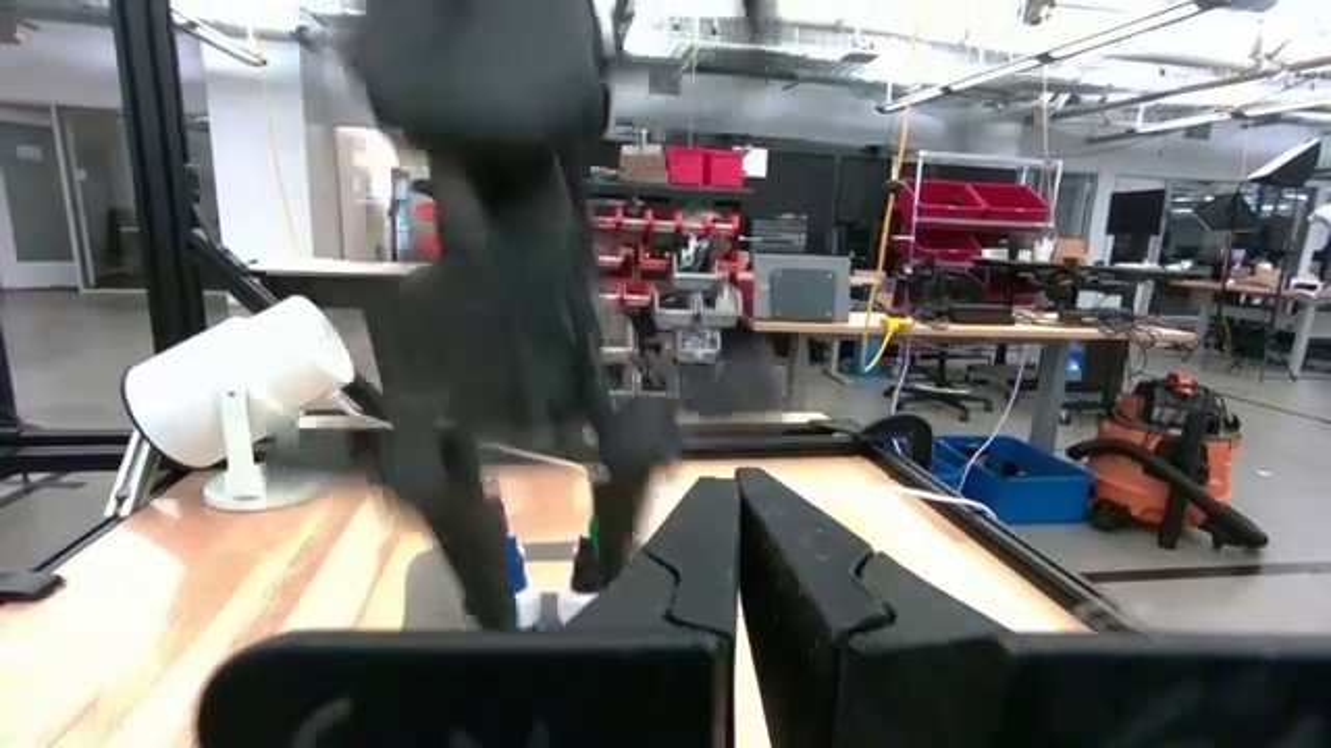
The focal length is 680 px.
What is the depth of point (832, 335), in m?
2.29
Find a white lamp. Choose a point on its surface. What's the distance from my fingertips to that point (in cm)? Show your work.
Where the fingertips would meet: at (733, 492), depth ≈ 10.9 cm
White lamp: at (219, 393), depth ≈ 56.0 cm
Ahead = object depth − fingertip depth = 56.0 − 10.9 = 45.1 cm
Right of the fingertips ≈ -38.6 cm
Down from the fingertips ≈ -0.5 cm
Straight-line distance = √(ahead² + right² + down²) = √(45.1² + (-38.6)² + (-0.5)²) = 59.4 cm
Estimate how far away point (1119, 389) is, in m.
3.69
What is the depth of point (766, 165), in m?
3.86
